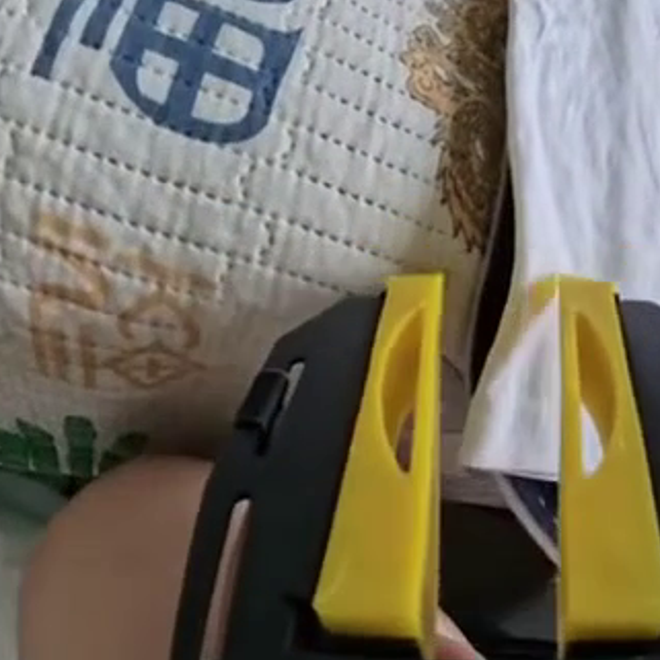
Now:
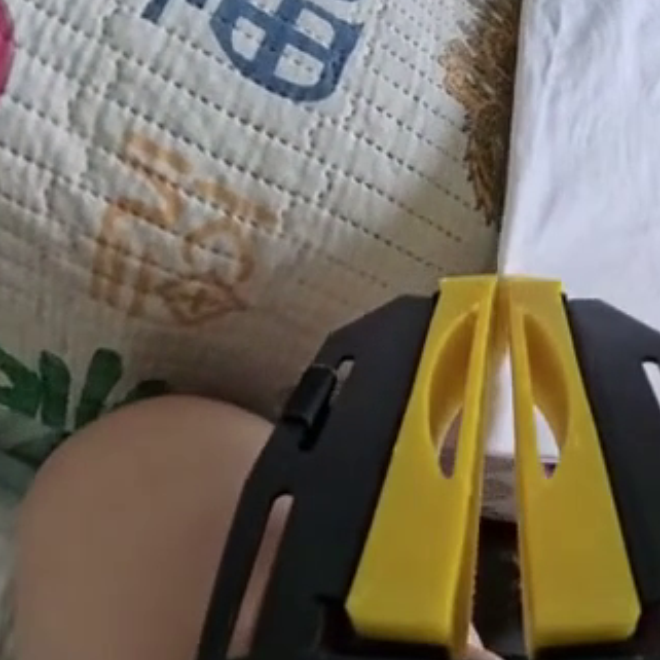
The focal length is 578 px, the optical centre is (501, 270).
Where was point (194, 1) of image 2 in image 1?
[89, 41]
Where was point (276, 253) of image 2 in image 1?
[221, 320]
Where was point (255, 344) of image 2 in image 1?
[228, 393]
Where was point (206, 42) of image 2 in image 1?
[108, 90]
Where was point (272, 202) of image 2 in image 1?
[207, 267]
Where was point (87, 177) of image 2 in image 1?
[3, 267]
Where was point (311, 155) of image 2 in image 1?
[245, 206]
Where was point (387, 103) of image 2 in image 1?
[334, 127]
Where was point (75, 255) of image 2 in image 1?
[13, 344]
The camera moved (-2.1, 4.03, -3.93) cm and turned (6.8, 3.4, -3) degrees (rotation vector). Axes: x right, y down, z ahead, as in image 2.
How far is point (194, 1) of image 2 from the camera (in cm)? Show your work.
In image 1: (89, 41)
Lens distortion: too large to triangulate
Depth ≈ 19.3 cm
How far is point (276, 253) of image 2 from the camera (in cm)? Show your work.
In image 1: (221, 320)
Lens distortion: too large to triangulate
Depth ≈ 21.8 cm
